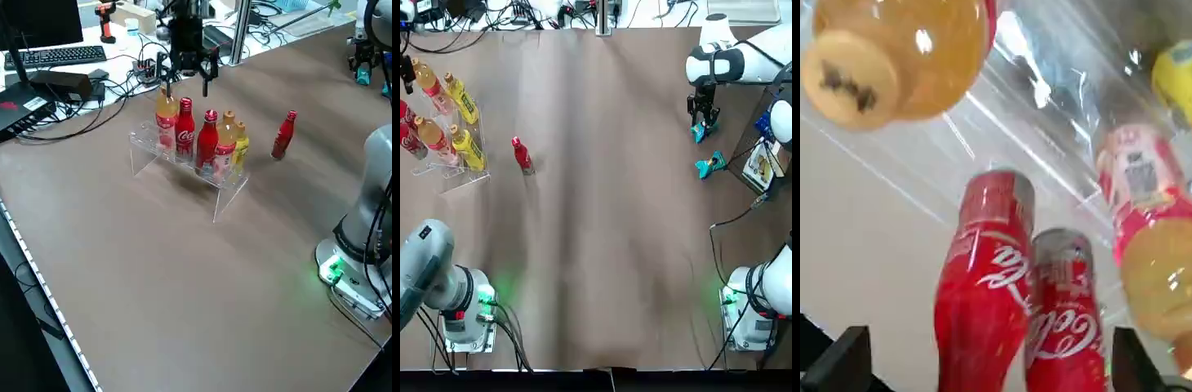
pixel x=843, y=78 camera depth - 11.7 cm
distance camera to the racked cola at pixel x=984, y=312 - 19.9 cm
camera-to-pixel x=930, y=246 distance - 55.4 cm
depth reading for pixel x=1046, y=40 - 38.9 cm
